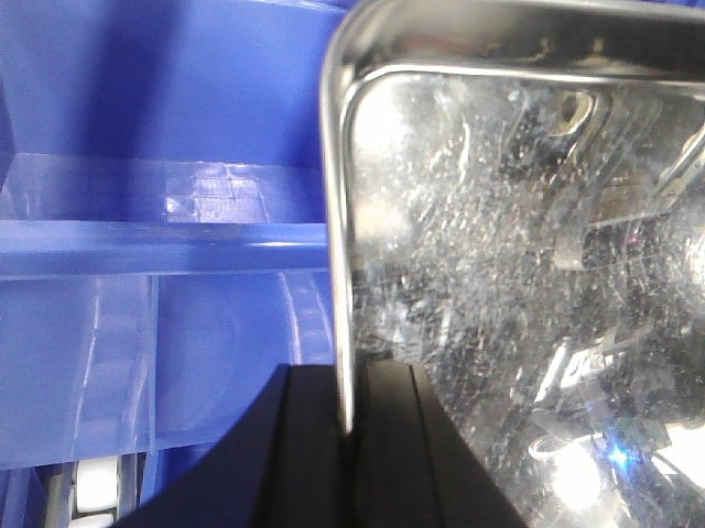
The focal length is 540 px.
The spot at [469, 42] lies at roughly 14 cm from the camera.
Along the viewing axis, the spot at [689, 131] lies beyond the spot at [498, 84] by 3 cm.
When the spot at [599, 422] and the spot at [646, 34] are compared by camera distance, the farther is the spot at [599, 422].
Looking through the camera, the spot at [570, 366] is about 18 cm away.
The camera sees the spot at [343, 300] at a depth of 13 cm.
